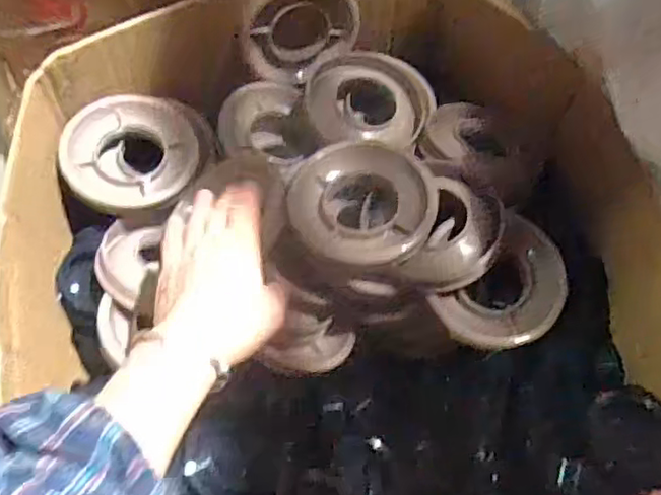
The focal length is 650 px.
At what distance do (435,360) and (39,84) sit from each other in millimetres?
448

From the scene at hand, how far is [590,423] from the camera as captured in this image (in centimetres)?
57.1

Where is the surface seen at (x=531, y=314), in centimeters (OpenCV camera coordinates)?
(17.6, 5.9, 56.8)

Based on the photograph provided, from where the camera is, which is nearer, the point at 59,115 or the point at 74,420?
the point at 74,420

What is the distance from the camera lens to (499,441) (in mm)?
603

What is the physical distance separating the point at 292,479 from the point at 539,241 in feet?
1.004

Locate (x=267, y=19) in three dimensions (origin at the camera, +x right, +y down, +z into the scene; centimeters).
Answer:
(-6.3, -22.9, 65.3)

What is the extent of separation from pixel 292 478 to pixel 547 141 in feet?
1.384

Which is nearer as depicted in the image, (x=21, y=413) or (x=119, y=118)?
(x=21, y=413)

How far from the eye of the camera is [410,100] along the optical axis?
692 millimetres

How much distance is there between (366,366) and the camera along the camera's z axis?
0.650m

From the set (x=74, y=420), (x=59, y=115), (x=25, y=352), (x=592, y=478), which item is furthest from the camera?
(x=59, y=115)

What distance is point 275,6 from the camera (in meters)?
0.648

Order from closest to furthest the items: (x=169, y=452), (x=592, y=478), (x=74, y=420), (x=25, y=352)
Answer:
(x=74, y=420) → (x=169, y=452) → (x=25, y=352) → (x=592, y=478)

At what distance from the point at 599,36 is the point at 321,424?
420mm

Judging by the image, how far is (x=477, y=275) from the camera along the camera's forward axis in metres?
0.571

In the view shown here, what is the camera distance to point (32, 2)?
0.705m

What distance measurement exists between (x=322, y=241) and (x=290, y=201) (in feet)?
0.154

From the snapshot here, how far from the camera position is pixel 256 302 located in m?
0.426

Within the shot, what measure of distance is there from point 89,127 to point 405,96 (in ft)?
1.054

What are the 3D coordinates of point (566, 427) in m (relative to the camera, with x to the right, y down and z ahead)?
(0.209, 0.160, 0.578)

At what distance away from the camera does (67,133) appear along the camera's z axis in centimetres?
61.6

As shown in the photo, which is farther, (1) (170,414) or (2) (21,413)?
(1) (170,414)
